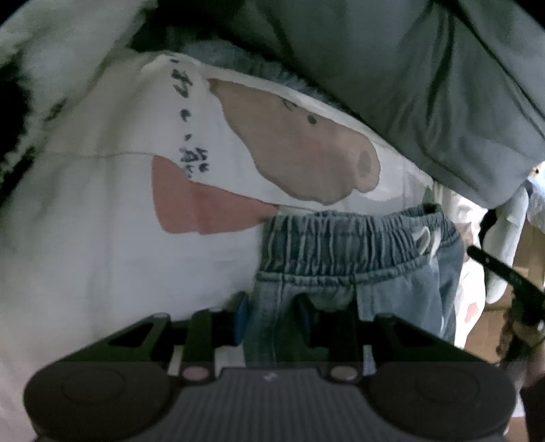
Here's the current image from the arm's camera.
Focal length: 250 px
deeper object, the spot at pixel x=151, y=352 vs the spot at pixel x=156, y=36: the spot at pixel x=156, y=36
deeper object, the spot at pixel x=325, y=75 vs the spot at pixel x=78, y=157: the spot at pixel x=325, y=75
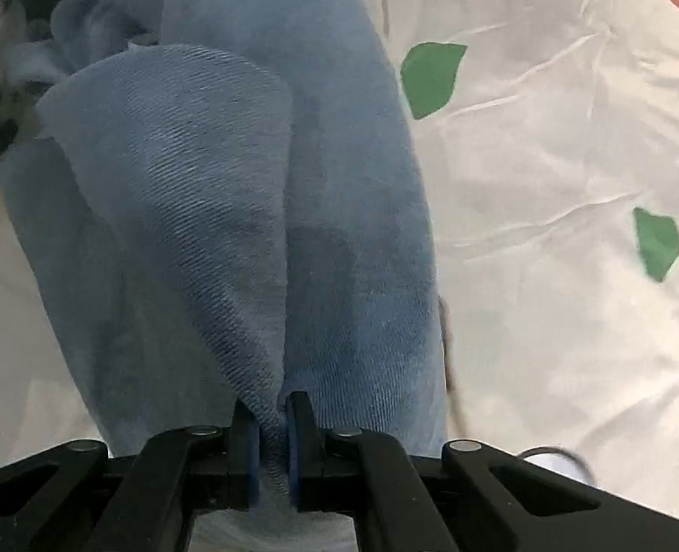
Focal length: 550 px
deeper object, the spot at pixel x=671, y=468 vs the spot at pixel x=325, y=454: the spot at pixel x=671, y=468
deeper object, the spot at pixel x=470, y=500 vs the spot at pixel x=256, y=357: the spot at pixel x=256, y=357
